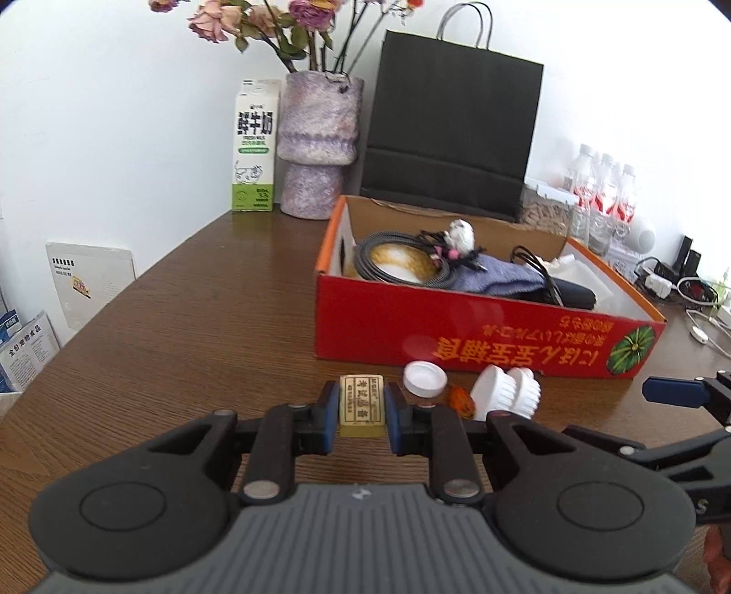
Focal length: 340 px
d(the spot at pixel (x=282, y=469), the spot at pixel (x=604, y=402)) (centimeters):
29.0
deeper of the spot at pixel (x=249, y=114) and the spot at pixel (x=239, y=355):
spot at pixel (x=249, y=114)
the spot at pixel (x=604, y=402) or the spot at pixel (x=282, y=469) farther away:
spot at pixel (x=604, y=402)
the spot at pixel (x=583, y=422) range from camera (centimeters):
21.6
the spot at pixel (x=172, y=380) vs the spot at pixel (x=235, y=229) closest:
spot at pixel (x=172, y=380)
